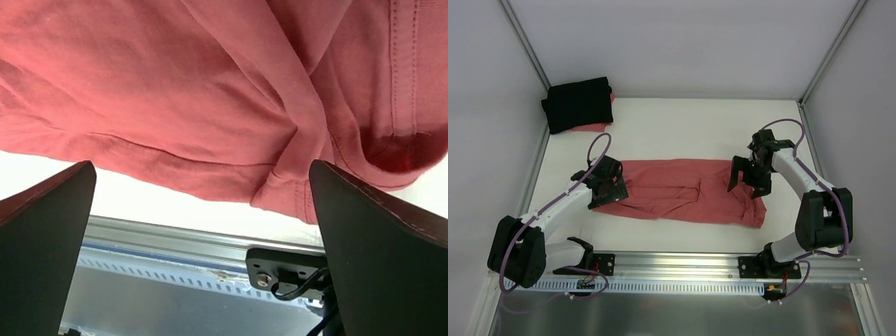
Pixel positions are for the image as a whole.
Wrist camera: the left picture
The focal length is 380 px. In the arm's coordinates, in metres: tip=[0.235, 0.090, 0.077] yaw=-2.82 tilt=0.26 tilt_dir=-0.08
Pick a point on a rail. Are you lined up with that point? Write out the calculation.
Rail: pixel (174, 241)
Spot straight below the gripper: (228, 79)
Offset right in the picture ~ -0.048 m
Offset up in the picture ~ -0.224 m
Picture right, in the arm's axes = (cos(yaw), sin(yaw)) = (cos(-2.82), sin(-2.82)) = (-0.949, -0.316)
Picture up, in the arm's axes = (-sin(yaw), cos(yaw)) = (0.316, -0.949)
Move = offset right * picture right + offset up * picture up = -0.048 * (-0.949, -0.316) + (-0.224) * (0.316, -0.949) = (-0.025, 0.228) m
Target = tip + move = (0.235, 0.090) + (-0.025, 0.228) = (0.210, 0.318) m
Length of the move = sqrt((-0.025)**2 + 0.228**2) = 0.229 m
Lined up (within 0.02 m)? 0.229 >= 0.02, so no
